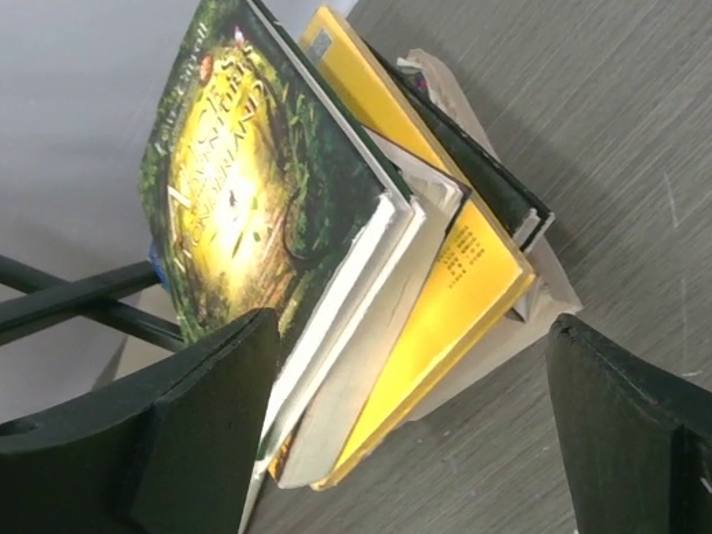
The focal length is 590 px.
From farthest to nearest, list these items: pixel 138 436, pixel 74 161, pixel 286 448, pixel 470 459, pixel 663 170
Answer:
pixel 74 161, pixel 470 459, pixel 663 170, pixel 286 448, pixel 138 436

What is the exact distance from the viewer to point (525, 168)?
33.0 cm

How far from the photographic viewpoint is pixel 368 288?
207mm

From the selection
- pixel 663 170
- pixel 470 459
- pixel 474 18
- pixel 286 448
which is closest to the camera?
pixel 286 448

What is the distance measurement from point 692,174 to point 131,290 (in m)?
0.409

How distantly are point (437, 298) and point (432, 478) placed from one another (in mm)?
159

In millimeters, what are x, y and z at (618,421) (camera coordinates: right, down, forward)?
(44, 26, 95)

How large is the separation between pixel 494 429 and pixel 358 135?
0.187 m

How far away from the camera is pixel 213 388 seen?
0.110 m

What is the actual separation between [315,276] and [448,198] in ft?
0.190

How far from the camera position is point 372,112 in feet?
0.920

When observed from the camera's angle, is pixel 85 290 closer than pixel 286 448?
No

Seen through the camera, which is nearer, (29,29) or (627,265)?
(627,265)

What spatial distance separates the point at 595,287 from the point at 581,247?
0.88 inches

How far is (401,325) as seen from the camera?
0.241m

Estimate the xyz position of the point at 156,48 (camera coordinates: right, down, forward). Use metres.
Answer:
(-0.159, -0.176, 0.489)

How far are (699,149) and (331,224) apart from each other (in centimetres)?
17.9

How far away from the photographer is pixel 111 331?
0.712 metres

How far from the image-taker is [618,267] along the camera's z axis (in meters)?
0.279

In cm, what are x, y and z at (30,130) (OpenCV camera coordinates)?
(-26.3, -11.2, 50.8)

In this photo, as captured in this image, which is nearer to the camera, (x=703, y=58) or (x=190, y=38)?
(x=703, y=58)

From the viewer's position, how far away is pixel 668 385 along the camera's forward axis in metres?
0.091

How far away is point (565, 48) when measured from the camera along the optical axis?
0.322 meters
